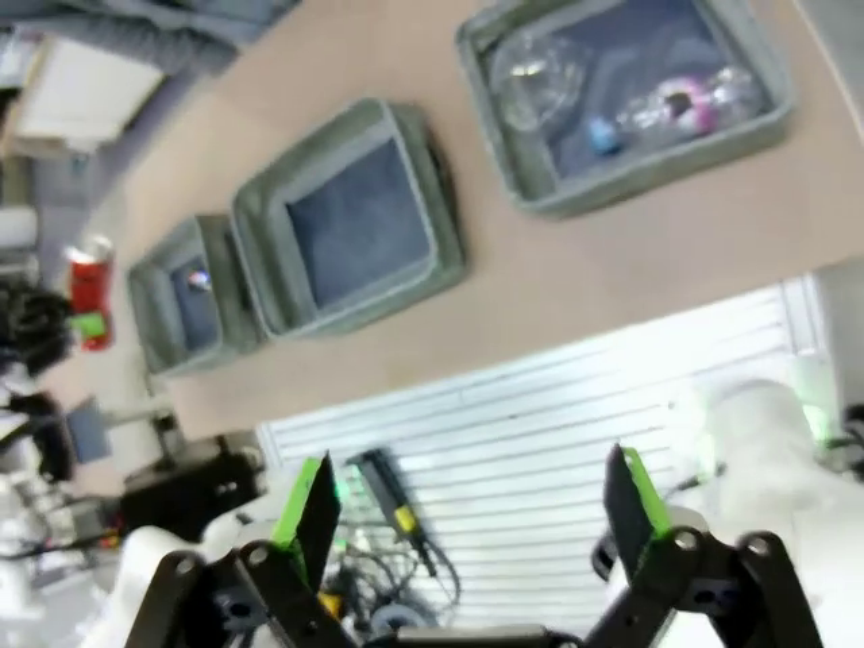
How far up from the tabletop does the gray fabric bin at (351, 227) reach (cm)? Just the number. 7.8
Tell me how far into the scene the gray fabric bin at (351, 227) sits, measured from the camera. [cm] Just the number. 62.7
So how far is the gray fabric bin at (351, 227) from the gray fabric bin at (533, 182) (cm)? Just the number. 25.4
